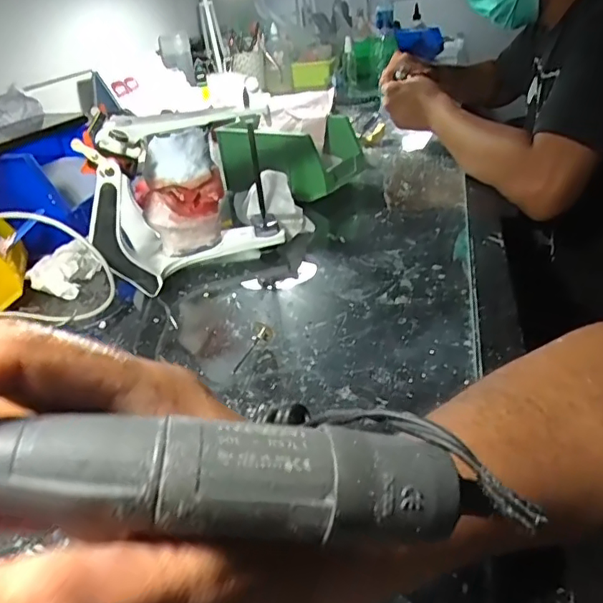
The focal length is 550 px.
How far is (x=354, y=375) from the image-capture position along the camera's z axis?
384 mm

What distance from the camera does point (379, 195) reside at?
749mm

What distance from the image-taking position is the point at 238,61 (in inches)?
57.97

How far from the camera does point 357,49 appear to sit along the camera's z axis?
170.1 cm

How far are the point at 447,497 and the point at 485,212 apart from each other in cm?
68.2

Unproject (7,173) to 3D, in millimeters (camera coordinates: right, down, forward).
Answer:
(-305, -133, 568)

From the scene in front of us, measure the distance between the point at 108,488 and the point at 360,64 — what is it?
1.86 metres

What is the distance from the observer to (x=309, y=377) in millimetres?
391

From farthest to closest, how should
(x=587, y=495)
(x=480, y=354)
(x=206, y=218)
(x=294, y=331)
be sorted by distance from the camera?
(x=206, y=218)
(x=294, y=331)
(x=480, y=354)
(x=587, y=495)

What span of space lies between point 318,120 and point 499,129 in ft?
0.78

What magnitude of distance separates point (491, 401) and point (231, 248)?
0.37 m

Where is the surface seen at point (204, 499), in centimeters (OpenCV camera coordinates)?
(-2.1, 4.3, 12.0)

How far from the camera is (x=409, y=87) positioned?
2.806 ft

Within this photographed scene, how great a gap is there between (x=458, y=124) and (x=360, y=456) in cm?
74.4

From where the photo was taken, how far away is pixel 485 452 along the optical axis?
214 millimetres

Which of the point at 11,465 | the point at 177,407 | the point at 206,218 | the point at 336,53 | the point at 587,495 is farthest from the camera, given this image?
the point at 336,53

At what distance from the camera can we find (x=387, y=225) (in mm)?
620

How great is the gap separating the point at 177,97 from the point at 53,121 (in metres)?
0.38

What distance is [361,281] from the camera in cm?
50.7

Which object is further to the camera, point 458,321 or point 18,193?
point 18,193

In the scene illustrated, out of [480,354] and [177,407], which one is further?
[480,354]

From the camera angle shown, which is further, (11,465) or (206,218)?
(206,218)

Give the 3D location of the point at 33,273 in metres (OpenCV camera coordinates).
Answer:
(-0.266, -0.027, 0.542)
